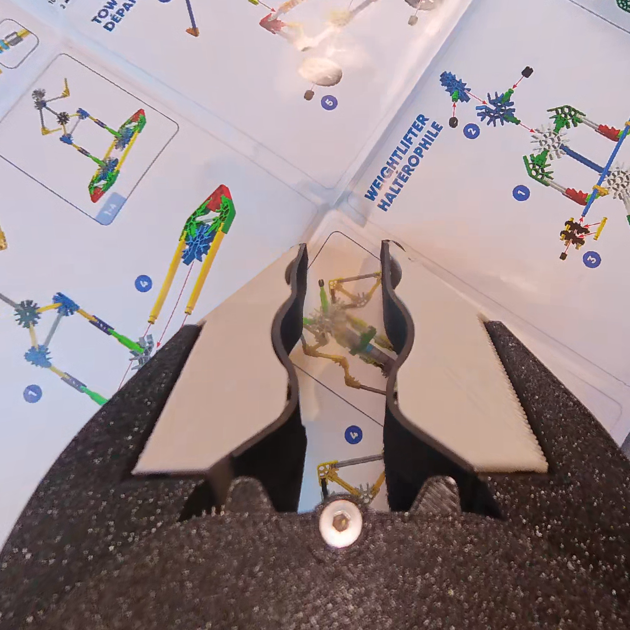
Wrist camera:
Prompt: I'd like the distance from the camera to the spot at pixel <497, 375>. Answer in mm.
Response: 78 mm

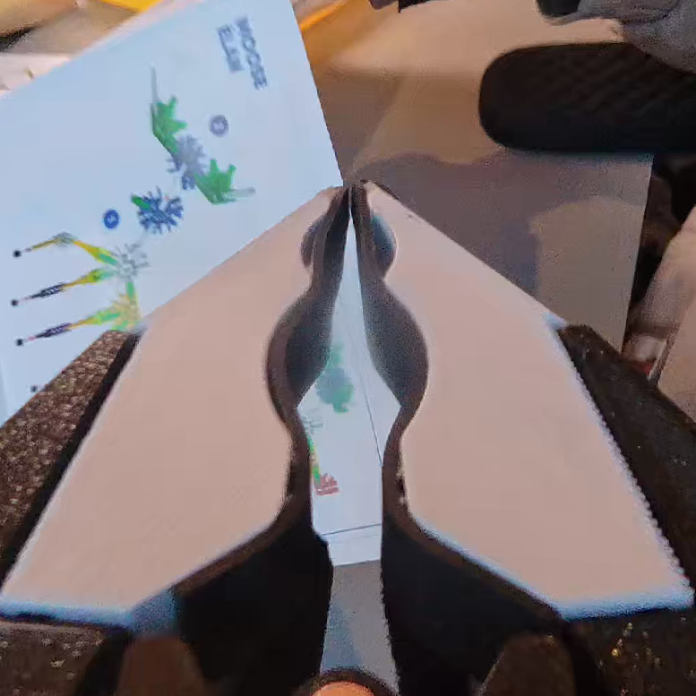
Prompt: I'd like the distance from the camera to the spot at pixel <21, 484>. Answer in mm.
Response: 78 mm

